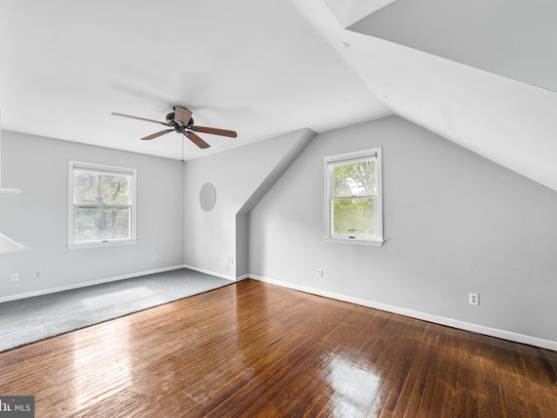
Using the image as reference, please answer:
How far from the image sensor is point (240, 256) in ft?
15.1

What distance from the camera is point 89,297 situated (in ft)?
12.0

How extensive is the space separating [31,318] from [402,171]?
16.2 feet

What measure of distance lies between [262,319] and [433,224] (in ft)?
7.73

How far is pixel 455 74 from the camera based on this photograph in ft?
3.95

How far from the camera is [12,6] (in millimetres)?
1440

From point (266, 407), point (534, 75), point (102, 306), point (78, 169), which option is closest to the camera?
point (534, 75)

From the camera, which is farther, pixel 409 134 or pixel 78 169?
pixel 78 169

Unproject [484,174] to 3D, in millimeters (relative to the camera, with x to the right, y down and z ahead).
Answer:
(2219, -370, 2584)

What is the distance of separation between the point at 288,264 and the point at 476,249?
2568mm

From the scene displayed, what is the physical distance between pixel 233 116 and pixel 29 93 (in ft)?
6.76

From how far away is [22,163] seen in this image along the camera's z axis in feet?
11.9

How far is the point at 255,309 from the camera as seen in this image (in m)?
3.24

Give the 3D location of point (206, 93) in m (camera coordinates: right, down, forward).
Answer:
(-0.75, -1.20, 2.51)

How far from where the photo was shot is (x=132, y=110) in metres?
2.86

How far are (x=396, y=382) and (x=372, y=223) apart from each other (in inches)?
75.5

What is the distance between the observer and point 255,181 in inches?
164

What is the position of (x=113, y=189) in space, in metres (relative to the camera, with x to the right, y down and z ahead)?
(-3.13, -0.37, 4.58)

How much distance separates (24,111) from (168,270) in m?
3.50

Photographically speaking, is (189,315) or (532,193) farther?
(189,315)

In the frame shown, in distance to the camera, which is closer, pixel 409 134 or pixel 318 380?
pixel 318 380

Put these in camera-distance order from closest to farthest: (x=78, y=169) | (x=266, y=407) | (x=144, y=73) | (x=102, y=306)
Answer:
(x=266, y=407) → (x=144, y=73) → (x=102, y=306) → (x=78, y=169)

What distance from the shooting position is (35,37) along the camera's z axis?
1701 mm
